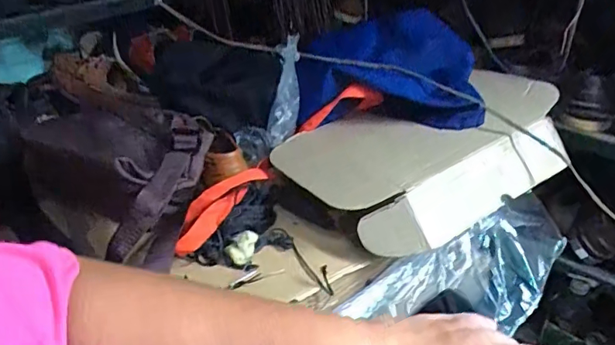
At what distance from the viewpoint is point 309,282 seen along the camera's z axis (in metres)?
0.509

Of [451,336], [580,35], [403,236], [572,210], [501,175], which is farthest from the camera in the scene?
[572,210]

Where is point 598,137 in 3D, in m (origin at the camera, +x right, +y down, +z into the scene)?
(0.413, -0.050, 0.684)

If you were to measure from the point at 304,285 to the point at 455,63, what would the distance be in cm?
40.1

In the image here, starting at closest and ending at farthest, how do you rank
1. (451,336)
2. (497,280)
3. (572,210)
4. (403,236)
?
1. (451,336)
2. (403,236)
3. (497,280)
4. (572,210)

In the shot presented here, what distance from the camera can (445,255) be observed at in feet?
1.969

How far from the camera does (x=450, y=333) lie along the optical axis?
12.05 inches

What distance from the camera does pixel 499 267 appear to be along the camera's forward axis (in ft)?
2.128

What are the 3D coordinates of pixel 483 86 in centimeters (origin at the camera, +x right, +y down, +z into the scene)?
(25.3, -12.4, 69.2)

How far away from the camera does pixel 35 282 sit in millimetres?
262

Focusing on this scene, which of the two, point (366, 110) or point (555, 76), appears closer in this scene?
point (366, 110)

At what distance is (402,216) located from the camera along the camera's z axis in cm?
51.5

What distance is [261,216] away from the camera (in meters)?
0.593

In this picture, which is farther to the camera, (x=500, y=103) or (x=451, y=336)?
(x=500, y=103)

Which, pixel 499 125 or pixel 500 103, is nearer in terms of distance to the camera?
pixel 499 125

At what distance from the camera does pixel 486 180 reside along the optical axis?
566mm

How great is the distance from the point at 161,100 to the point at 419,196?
447 millimetres

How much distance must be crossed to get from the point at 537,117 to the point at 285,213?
352 millimetres

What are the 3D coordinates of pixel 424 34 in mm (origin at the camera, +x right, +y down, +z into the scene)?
(176, -209, 727)

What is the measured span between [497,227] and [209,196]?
0.385 metres

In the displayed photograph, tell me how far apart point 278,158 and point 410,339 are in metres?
0.346

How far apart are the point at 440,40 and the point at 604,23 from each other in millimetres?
232

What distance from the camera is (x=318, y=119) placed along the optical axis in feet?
2.166
